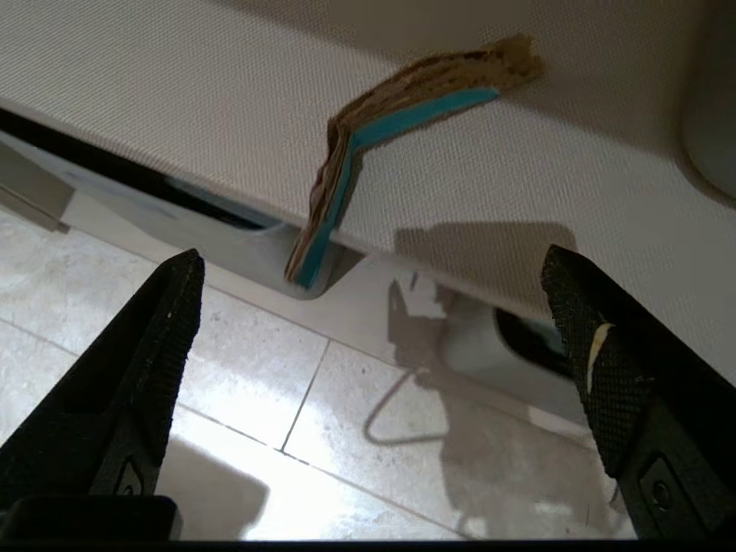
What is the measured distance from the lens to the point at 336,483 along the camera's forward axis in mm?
570

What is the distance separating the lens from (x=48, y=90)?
0.582 ft

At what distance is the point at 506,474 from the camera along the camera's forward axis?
22.82 inches

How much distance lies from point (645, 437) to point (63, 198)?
663 mm

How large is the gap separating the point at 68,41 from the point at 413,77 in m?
0.134

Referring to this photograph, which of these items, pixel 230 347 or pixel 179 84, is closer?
pixel 179 84

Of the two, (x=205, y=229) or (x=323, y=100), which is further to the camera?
(x=205, y=229)

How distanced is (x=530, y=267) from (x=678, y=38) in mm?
101

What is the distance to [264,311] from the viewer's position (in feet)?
2.020

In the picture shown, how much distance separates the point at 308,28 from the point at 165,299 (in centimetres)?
13.4

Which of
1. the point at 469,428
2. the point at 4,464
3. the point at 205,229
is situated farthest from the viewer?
the point at 469,428

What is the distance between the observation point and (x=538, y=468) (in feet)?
1.911

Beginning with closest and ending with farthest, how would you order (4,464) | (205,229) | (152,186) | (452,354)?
(4,464) < (152,186) < (205,229) < (452,354)

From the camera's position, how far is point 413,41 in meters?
0.183

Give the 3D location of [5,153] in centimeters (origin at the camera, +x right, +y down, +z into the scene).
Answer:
(-37.3, -12.6, 48.3)

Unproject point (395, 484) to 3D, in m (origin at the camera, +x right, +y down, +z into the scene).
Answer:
(0.030, 0.239, 0.572)

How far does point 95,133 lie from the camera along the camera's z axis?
6.90 inches

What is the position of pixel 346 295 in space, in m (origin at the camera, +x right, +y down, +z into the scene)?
(-0.027, 0.023, 0.580)

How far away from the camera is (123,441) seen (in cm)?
6.9

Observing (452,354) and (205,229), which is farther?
(452,354)

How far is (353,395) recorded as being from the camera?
594 millimetres

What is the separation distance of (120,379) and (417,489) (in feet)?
1.823

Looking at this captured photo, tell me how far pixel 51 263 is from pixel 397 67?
0.612m
